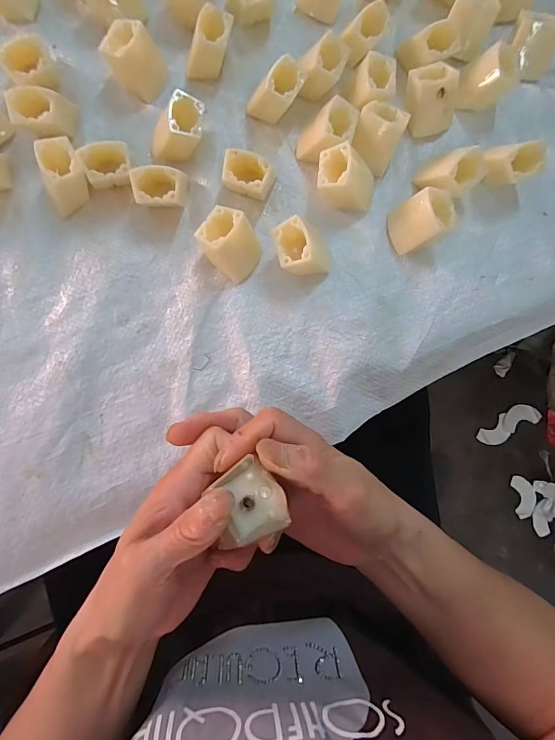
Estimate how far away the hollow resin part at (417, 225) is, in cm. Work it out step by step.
Edge pixels: (388, 238), (452, 200)
True size: about 5.9 cm
Size in the image = sqrt((452 - 388)^2 + (238 - 200)^2) = 74 px
Focal length: about 380 px
Distance = focal length * true size / size in the image = 380 * 5.9 / 74 = 30.3 cm
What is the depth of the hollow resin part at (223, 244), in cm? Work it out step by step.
Edge pixels: (206, 217), (256, 266)
True size: about 5.3 cm
Size in the image = sqrt((256 - 206)^2 + (266 - 217)^2) = 70 px
Distance = focal length * true size / size in the image = 380 * 5.3 / 70 = 28.8 cm
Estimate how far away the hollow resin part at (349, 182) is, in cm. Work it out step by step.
Edge pixels: (347, 142), (347, 212)
True size: about 5.5 cm
Size in the image = 212 - 142 = 70 px
Distance = focal length * true size / size in the image = 380 * 5.5 / 70 = 29.9 cm
